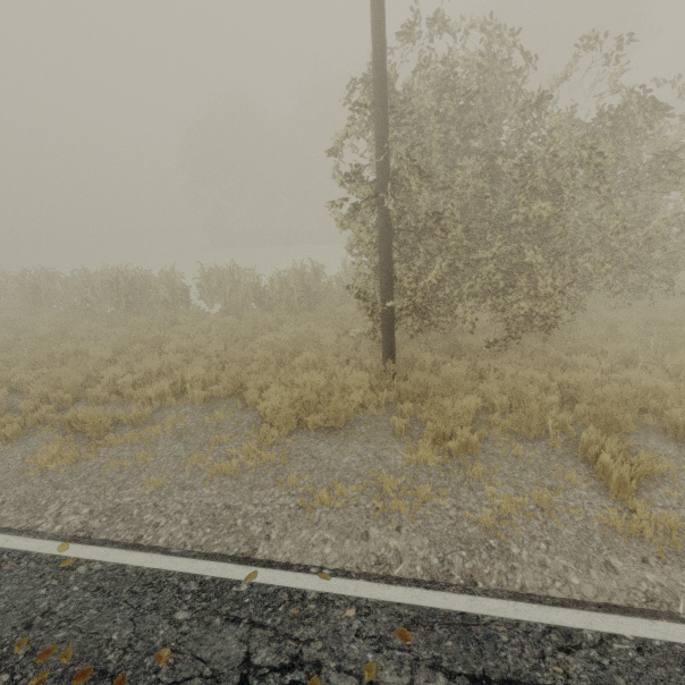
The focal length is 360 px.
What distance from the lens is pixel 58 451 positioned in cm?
612

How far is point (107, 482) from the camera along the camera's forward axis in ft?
17.9

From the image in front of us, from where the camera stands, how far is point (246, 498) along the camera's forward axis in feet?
16.2

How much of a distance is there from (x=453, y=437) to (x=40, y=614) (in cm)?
503

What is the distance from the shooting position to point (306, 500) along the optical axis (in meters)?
4.82

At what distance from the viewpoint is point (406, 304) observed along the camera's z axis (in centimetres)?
736

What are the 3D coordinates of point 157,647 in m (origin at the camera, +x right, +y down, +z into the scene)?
(-1.60, 2.63, 3.12)

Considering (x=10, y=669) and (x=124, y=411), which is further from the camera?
(x=124, y=411)

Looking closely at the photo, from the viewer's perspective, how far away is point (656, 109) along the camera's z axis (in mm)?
6981

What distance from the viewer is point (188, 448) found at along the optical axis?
610 cm

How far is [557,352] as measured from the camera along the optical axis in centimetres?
820

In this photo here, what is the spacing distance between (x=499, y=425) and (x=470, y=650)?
3.60m

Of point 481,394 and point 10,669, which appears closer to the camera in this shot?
point 10,669

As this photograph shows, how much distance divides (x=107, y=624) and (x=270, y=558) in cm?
154

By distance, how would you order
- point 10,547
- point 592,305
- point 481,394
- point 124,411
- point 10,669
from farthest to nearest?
point 592,305
point 124,411
point 481,394
point 10,547
point 10,669

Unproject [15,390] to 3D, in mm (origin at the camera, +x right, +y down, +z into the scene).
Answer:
(-8278, 1223, 9196)

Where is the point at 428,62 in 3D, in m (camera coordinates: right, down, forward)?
(1.77, -5.79, 7.56)

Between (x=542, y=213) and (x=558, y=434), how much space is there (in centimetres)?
372

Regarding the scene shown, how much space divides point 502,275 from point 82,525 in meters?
8.04

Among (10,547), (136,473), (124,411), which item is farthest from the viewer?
(124,411)

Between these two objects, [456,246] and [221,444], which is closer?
[221,444]
